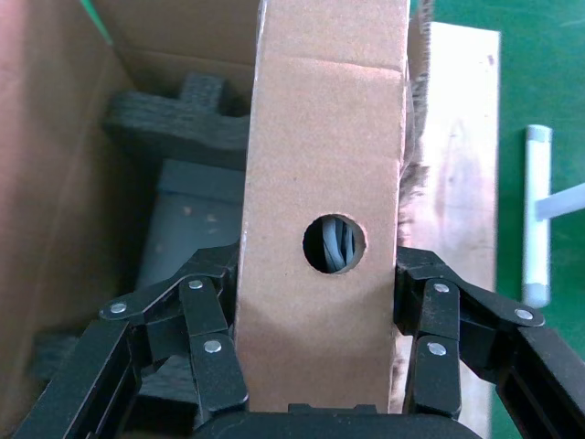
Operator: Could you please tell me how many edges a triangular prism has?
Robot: A triangular prism has nine edges.
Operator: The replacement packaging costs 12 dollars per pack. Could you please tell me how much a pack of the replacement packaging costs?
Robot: 12 dollars
Operator: How far does the carton at (0, 237) lie from the point of view of this shot in centimetres? Round it. Number only.
Robot: 31
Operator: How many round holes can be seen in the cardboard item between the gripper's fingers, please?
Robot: One round hole
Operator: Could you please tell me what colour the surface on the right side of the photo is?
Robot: The surface on the right side is green.
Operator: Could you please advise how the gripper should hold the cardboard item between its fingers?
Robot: Hold it by its sides with gentle, even pressure so that the cardboard isn't crushed.
